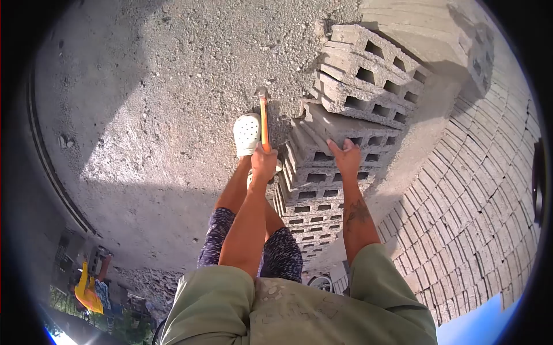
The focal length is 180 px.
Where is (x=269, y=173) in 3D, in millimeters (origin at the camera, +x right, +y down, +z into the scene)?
(-17, -24, 476)

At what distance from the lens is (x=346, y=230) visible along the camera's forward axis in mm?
384

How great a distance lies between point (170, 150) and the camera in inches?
28.96

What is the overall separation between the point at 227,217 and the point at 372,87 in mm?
585

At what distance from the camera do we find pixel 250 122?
640mm

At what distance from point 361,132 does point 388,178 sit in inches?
31.52

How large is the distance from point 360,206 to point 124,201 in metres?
1.376

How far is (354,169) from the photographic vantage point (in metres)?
0.451

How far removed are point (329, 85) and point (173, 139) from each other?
2.240 ft

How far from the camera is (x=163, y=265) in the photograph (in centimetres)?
166.1

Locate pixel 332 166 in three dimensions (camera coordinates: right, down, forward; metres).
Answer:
(0.215, -0.060, 0.642)

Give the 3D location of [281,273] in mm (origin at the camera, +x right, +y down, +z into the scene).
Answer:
(18, 266, 468)

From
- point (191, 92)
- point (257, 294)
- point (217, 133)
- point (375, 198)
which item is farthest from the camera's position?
point (375, 198)

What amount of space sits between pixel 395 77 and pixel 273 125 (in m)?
0.520

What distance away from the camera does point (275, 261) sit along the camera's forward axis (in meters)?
0.510

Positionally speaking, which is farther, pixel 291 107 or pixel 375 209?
pixel 375 209

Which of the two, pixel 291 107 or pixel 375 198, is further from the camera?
pixel 375 198

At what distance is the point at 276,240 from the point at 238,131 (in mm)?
442

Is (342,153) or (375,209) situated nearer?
(342,153)

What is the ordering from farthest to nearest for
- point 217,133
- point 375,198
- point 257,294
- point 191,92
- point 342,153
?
point 375,198 → point 217,133 → point 191,92 → point 342,153 → point 257,294

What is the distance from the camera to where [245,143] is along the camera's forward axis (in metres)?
0.692

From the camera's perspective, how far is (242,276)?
26.0cm

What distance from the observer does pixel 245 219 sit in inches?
14.46
